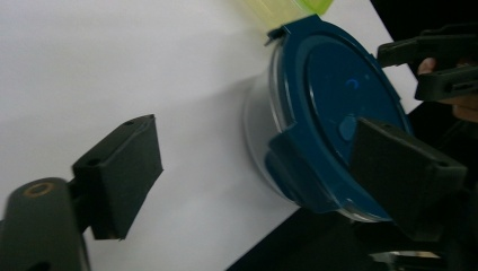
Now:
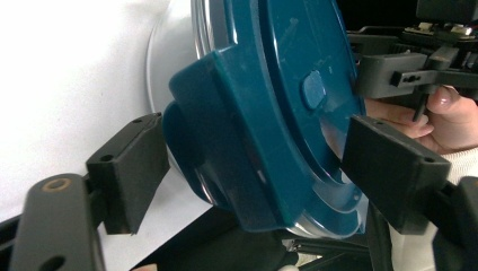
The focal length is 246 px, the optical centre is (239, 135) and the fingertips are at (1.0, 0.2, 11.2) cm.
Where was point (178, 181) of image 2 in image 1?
[274, 195]
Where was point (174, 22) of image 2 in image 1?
[258, 94]
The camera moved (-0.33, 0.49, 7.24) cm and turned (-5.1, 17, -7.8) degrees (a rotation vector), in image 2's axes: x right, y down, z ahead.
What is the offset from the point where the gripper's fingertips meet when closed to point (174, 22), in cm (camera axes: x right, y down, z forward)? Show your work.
Same point in image 1: (258, 94)
Lens distortion: small
Without the rotation = (258, 94) rotated by (5.1, -17, 7.8) degrees = (191, 68)
Parallax in y = 68 - 22 = 46 px
Pixels from centre = 68 - 135 = -67 px
Depth = (focal length * move down - pixels from centre * move ahead) / parallax = (246 * 0.49 - (-67) * 7.24) / 46 = (120.54 - (-485.08)) / 46 = 605.62 / 46 = 13.2 cm
Right of the camera = (x - centre x) * depth / focal length = (174 - 239) * 13.2 / 246 = -3.5 cm
Down from the camera = (y - centre y) * depth / focal length = (22 - 135) * 13.2 / 246 = -6.1 cm
Offset = (right, down, depth) - fingertips = (-3.5, -6.1, 13.2) - (1.0, 0.2, 11.2) = (-4.5, -6.3, 2.0) cm
Between the fingers? no
